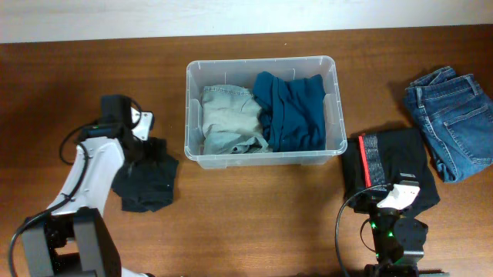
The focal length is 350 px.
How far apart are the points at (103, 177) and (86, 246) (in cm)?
12.4
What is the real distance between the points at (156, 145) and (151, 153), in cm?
2.2
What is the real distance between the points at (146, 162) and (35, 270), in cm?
37.4
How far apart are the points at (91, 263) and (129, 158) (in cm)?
31.1
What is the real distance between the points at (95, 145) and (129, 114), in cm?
15.1
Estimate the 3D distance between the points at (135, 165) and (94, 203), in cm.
32.2
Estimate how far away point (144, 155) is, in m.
0.785
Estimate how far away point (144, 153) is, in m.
0.780
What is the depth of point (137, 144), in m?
0.735
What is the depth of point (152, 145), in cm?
79.5
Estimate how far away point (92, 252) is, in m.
0.435
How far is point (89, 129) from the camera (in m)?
0.622
